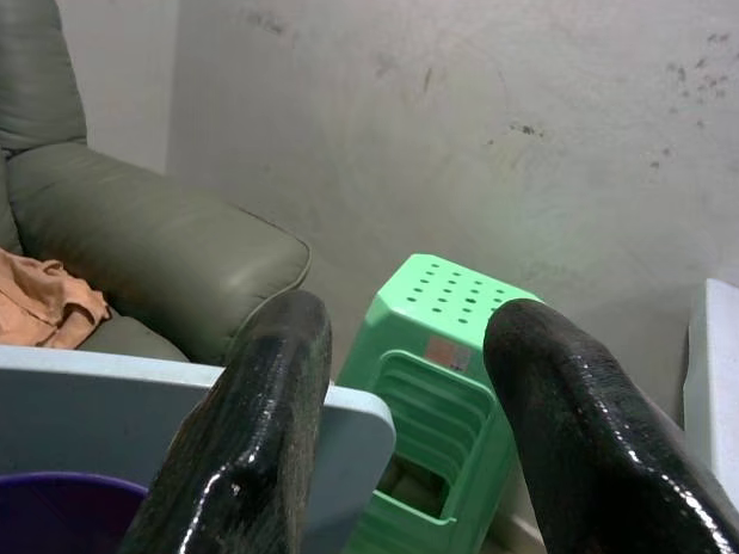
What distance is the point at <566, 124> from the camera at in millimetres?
833 mm.
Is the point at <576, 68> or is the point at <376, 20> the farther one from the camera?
The point at <376, 20>.
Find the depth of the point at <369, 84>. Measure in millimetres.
1020 mm.
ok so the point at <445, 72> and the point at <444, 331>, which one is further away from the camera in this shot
The point at <445, 72>.
